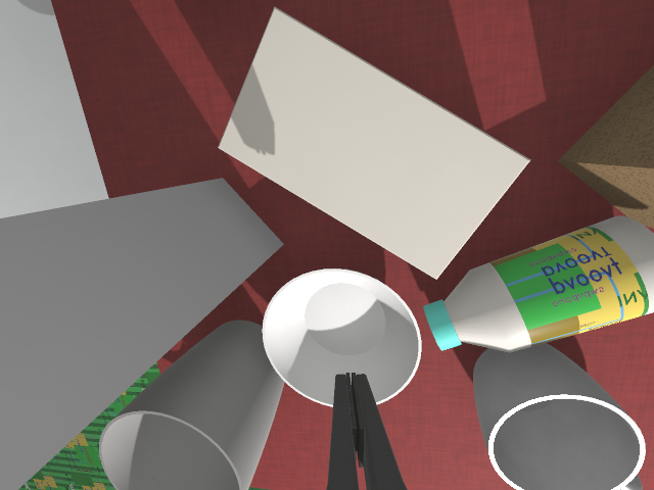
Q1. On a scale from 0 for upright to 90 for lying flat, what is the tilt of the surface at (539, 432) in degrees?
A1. 9

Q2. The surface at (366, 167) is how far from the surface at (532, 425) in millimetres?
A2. 227

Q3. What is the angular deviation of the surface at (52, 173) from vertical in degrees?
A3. 0

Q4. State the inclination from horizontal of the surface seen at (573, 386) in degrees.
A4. 89

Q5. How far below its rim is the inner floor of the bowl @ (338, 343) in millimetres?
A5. 30

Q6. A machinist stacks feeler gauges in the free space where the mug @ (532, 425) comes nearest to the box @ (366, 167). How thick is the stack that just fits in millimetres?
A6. 85

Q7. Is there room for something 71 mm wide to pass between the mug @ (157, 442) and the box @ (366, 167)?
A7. Yes.

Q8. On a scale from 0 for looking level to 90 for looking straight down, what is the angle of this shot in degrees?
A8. 70

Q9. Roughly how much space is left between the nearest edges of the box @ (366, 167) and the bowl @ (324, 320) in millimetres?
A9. 25

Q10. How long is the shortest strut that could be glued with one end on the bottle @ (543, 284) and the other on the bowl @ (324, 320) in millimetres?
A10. 7

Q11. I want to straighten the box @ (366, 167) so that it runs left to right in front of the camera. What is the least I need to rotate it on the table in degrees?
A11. 29

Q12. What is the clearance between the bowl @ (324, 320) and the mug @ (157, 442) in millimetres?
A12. 5

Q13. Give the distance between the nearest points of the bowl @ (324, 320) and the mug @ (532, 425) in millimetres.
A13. 44

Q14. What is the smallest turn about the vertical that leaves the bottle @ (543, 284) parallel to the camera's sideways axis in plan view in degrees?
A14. 27

